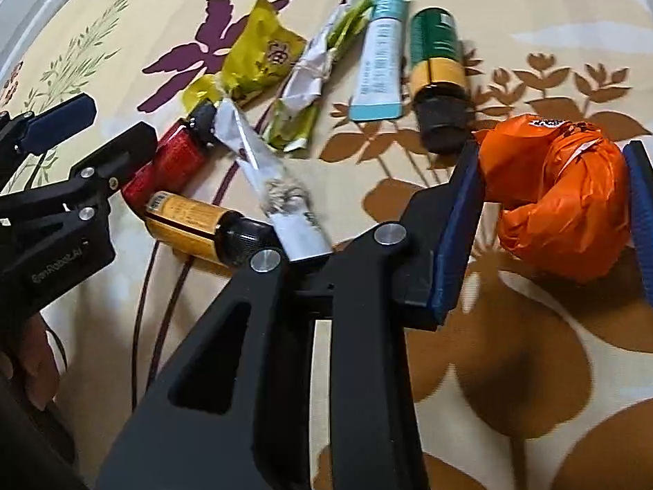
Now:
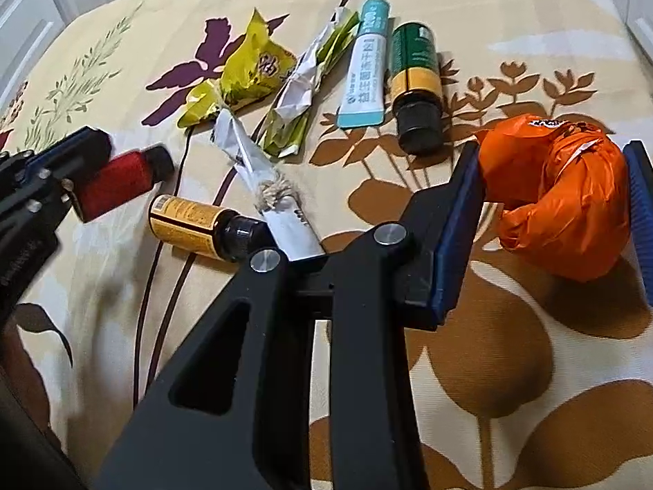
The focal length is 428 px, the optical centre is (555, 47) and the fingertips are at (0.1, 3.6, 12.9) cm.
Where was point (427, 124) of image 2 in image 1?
[450, 120]
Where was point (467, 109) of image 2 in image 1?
[493, 104]
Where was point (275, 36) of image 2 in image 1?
[282, 18]
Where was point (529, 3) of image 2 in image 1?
out of view
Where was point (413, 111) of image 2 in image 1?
[436, 106]
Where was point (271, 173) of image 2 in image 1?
[278, 170]
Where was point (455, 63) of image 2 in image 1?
[478, 52]
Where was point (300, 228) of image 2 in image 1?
[311, 233]
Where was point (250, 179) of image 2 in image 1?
[255, 177]
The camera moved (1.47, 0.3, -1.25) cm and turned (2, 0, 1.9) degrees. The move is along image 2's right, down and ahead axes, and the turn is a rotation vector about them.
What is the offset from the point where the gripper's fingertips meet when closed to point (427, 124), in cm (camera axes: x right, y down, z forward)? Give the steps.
In image 1: (450, 120)
Lens distortion: too large to triangulate
Estimated depth ≈ 16.5 cm
Right of the camera ≈ -5.2 cm
Down from the camera ≈ 3.1 cm
From the fingertips = (right, down, depth) − fingertips = (-5.2, 3.1, 16.5) − (0.1, 3.6, 12.9) = (-5.3, -0.5, 3.6) cm
Would the fingertips close on that exact spot? no
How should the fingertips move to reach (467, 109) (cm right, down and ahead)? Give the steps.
In image 1: (493, 104)
Lens distortion: small
Without the rotation = (493, 104) rotated by (-2, 0, -1.9) degrees = (495, 121)
Disparity in x = 495 − 467 = 28 px
Pixels from centre = 495 − 555 = -60 px
Depth = (focal length × move right − pixels from centre × move ahead) ÷ disparity = (428 × 1.47 − (-60) × (-1.25)) ÷ 28 = (629.16 − 75) ÷ 28 = 554.16 ÷ 28 = 19.8 cm
Right of the camera = (x − centre x) × depth ÷ focal length = (467 − 555) × 19.8 ÷ 428 = -4.1 cm
Down from the camera = (y − centre y) × depth ÷ focal length = (109 − 47) × 19.8 ÷ 428 = 2.9 cm
From the fingertips = (right, down, depth) − fingertips = (-4.1, 2.9, 19.8) − (0.1, 3.6, 12.9) = (-4.2, -0.7, 6.9) cm
Would the fingertips close on that exact spot? no
